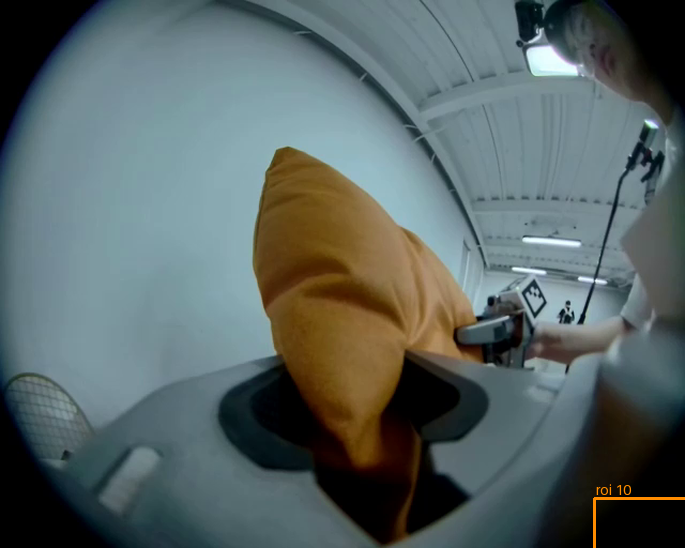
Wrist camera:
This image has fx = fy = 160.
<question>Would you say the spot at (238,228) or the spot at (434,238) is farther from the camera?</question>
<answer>the spot at (434,238)</answer>
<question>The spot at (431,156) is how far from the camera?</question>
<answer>1.56 m</answer>
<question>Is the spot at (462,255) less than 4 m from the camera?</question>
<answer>yes</answer>
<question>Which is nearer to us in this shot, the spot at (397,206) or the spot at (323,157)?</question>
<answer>the spot at (323,157)</answer>
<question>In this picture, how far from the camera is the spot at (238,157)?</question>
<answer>0.54 m</answer>
